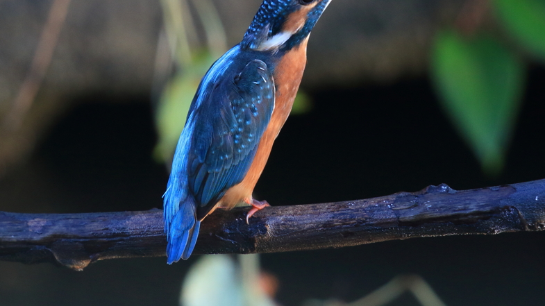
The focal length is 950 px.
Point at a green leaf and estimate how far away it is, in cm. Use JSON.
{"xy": [480, 91], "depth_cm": 56.2}
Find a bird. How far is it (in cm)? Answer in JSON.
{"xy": [248, 103], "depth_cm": 36.0}
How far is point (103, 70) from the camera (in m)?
0.68
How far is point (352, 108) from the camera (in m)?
0.75
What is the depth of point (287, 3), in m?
0.36
